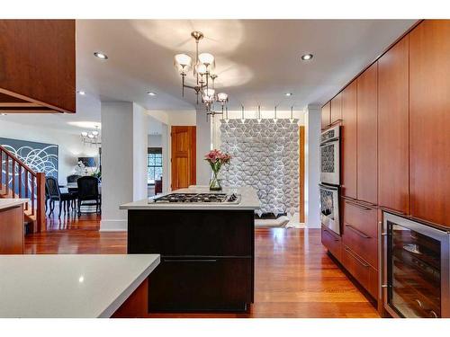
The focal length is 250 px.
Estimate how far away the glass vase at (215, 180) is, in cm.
330.7
